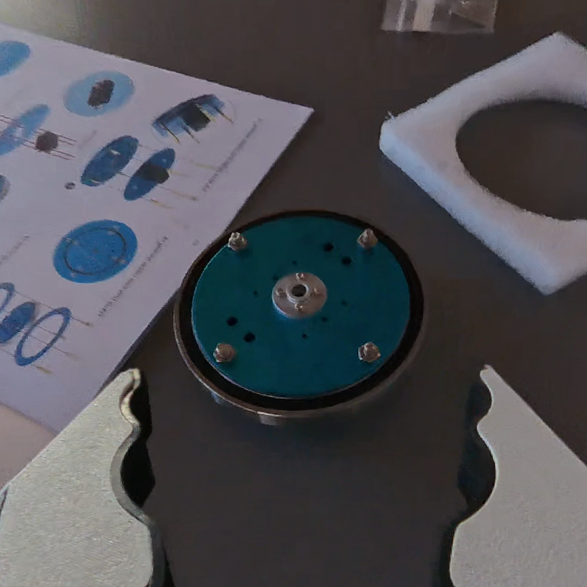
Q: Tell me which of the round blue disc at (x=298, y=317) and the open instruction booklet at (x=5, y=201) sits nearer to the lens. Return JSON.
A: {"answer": "round blue disc"}
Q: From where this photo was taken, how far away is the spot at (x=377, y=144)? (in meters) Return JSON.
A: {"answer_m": 0.277}
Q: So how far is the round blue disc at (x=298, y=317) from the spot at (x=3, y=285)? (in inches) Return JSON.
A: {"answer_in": 5.8}
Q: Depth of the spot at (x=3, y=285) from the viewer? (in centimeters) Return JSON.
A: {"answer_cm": 24.1}
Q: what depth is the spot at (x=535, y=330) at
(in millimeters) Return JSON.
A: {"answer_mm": 200}
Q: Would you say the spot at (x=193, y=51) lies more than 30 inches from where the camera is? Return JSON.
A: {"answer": false}
